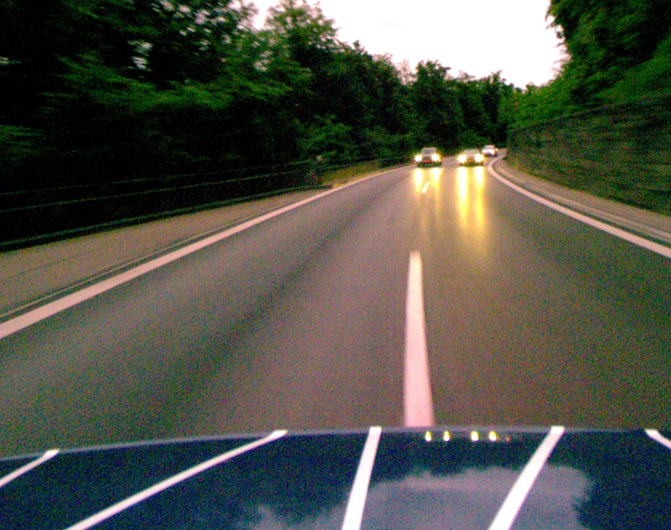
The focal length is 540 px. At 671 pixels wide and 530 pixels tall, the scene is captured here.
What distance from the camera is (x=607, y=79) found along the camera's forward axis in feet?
92.5

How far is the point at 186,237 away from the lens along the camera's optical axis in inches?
458

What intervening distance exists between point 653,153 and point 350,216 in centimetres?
717

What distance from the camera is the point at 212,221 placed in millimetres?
15067

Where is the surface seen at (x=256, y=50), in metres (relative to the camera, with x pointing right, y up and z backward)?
(-5.00, 13.47, -32.73)

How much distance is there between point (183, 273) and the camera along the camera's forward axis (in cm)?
806

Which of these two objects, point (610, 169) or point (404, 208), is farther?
point (404, 208)

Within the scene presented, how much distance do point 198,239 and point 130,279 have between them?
136 inches

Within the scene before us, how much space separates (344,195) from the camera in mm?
20283

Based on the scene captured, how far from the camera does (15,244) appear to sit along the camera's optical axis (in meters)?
13.4

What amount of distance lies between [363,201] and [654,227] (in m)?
9.15

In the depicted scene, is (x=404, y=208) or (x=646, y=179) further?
(x=404, y=208)

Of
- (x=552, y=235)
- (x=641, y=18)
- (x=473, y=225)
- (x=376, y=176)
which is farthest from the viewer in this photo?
(x=376, y=176)

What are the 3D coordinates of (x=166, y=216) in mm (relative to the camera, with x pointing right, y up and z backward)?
(-5226, 1583, -17307)

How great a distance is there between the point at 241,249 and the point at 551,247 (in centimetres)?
535

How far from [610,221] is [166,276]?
909 cm

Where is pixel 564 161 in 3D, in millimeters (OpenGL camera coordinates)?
(8133, 3584, -18188)

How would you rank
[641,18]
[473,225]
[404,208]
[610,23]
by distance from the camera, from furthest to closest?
[610,23] > [641,18] > [404,208] > [473,225]

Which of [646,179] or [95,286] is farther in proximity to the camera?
[646,179]

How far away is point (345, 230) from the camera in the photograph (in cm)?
1174

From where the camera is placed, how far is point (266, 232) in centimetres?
1161

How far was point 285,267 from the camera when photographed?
26.4 ft

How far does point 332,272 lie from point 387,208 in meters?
7.85
